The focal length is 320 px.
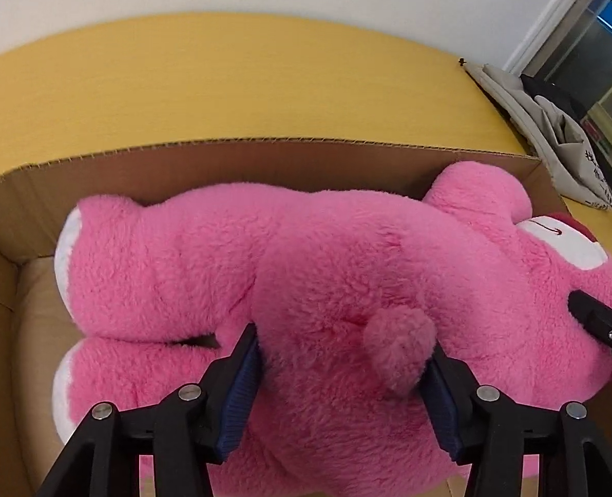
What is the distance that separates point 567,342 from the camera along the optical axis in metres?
0.122

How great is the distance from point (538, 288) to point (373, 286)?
0.356 feet

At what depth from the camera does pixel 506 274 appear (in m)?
0.122

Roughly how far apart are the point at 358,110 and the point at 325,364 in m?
0.322

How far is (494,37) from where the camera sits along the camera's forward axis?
0.519m

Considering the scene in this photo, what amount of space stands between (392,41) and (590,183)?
0.475m

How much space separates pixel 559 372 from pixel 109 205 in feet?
0.811

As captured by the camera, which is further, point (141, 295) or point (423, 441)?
point (141, 295)

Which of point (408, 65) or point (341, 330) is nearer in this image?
point (341, 330)

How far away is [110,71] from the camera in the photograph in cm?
29.5

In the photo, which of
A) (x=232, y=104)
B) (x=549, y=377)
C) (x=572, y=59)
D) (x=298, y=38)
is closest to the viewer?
(x=549, y=377)

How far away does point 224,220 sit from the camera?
0.128 meters

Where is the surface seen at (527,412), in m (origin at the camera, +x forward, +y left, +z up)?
(0.061, -0.058, -0.045)

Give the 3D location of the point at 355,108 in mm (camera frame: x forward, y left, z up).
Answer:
(343, -55, 164)

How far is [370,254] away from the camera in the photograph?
103 millimetres

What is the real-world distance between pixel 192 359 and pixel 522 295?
5.91 inches

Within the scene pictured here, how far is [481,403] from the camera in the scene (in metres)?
0.064

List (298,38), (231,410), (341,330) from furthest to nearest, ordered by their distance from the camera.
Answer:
(298,38)
(341,330)
(231,410)

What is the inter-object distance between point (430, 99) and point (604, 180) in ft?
1.511

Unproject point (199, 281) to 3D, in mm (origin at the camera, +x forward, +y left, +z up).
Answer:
(122, 43, -13)

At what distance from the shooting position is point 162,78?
11.85 inches

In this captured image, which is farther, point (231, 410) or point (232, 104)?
point (232, 104)

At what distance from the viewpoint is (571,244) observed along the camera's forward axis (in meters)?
0.146
